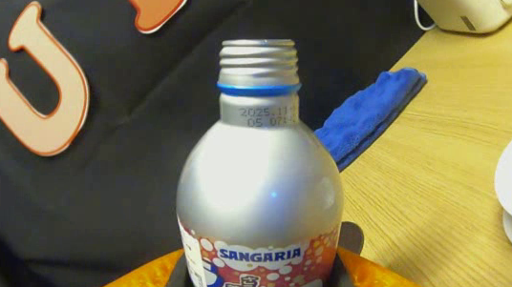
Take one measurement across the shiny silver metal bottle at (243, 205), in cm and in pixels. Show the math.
True size ≈ 5.7 cm
Edge pixels: (177, 205), (342, 205)
Size in the image = 342 - 177 = 165 px
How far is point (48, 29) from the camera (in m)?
0.49
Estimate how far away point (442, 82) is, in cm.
37.8
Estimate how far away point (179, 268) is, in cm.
11.8
